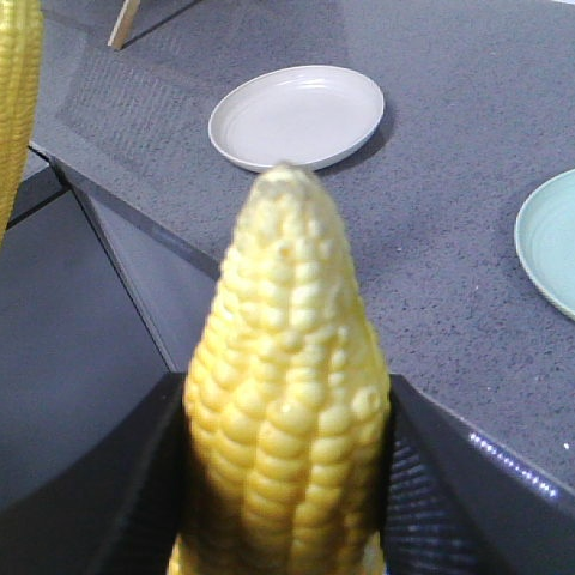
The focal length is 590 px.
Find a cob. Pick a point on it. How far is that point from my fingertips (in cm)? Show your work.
Where the fingertips would meet: pixel (284, 416), depth ≈ 12.0 cm
Cob: pixel (288, 383), depth ≈ 8.9 cm
Ahead = object depth − fingertip depth = 8.9 − 12.0 = -3.1 cm
Right of the fingertips ≈ 0.0 cm
Down from the fingertips ≈ -1.3 cm
Distance = √(ahead² + right² + down²) = √((-3.1)² + 0.0² + (-1.3)²) = 3.4 cm
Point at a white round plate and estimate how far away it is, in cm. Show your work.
Pixel: (306, 116)
Opposite edges: (209, 120), (381, 116)
Size in pixels = √((381 − 209)² + (120 − 116)²) = 172 px
Physical size ≈ 20.6 cm
Distance = focal length × physical size ÷ size in pixels = 590 × 20.6 ÷ 172 = 70.7 cm
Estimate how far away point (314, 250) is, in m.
0.089
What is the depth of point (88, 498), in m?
0.073
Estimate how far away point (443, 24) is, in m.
0.796
